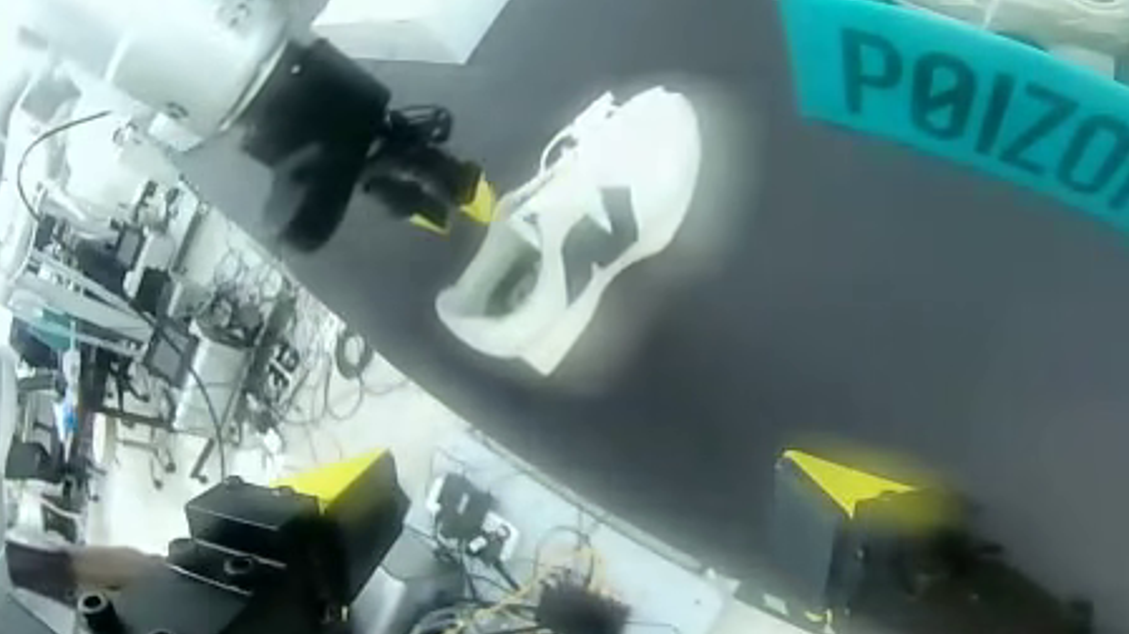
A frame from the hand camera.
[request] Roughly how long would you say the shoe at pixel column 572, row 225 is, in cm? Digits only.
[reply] 29.0
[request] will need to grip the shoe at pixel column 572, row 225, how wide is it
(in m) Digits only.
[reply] 0.112
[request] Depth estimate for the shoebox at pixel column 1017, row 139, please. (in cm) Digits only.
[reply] 30.2
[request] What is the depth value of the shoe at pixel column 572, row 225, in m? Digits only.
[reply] 0.420
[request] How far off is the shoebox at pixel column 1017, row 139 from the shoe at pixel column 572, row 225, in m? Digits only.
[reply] 0.367
